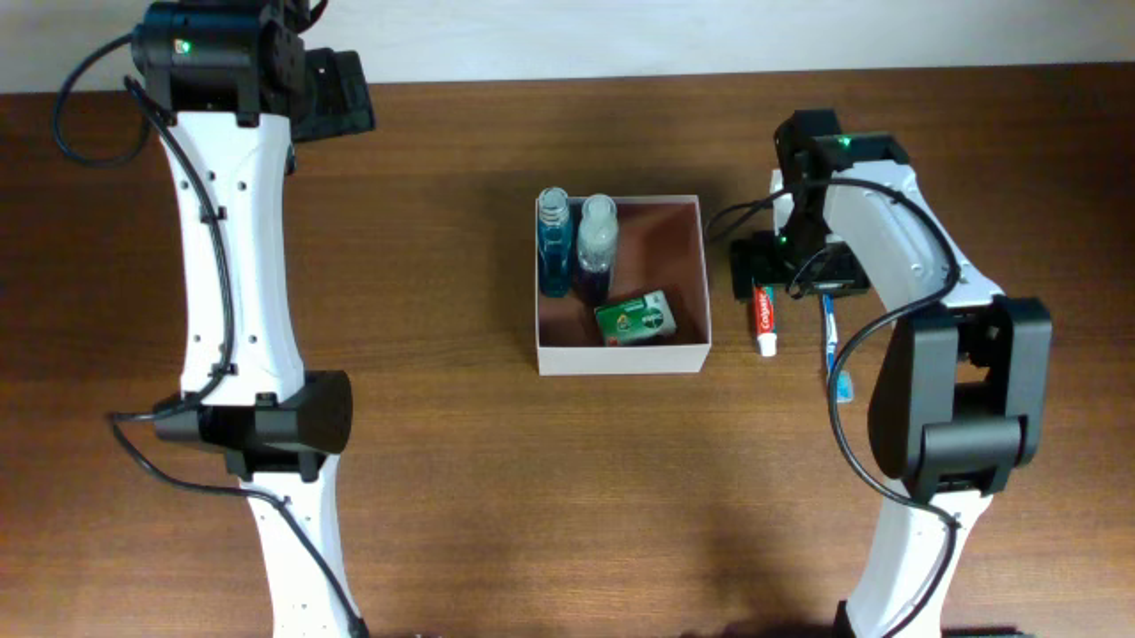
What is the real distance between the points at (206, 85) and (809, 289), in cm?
60.3
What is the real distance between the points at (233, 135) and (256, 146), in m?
0.01
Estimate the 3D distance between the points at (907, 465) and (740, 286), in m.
0.35
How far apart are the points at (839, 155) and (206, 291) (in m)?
0.49
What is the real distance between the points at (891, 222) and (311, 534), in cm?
49.4
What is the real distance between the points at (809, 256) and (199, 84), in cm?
55.9
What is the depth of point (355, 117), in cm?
67.8
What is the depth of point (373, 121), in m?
0.68
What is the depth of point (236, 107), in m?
0.47
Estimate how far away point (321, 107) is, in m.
0.65
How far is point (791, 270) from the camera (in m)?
0.83
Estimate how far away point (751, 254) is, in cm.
87.2
